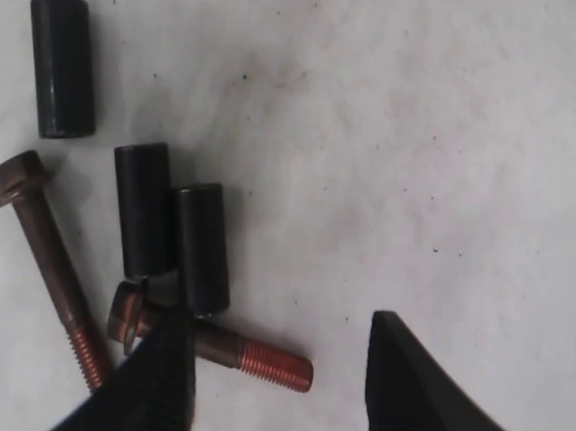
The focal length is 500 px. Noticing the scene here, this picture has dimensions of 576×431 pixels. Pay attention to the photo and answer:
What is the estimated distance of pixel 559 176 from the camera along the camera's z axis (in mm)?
178

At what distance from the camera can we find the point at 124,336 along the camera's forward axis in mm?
148

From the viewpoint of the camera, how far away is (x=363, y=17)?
160 mm

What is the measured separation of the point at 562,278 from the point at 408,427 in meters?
0.121

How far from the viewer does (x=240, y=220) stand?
6.50 inches

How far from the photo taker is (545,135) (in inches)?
6.87

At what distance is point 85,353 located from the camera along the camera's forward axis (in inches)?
5.90

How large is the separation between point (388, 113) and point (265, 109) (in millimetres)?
41

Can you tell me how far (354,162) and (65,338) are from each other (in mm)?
111

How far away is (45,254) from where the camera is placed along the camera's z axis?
0.142 meters

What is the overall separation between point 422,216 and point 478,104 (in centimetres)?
4.2

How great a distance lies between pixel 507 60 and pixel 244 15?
8.8 centimetres

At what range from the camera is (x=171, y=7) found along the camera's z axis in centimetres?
15.2

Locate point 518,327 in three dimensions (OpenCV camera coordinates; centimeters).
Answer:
(8.2, 4.0, 18.4)

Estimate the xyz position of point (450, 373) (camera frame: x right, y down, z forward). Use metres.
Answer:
(0.057, 0.056, 0.181)

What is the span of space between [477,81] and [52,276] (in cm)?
14.7

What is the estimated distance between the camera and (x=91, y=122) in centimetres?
14.6

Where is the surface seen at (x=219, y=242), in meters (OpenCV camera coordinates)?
(-0.020, 0.008, 0.150)
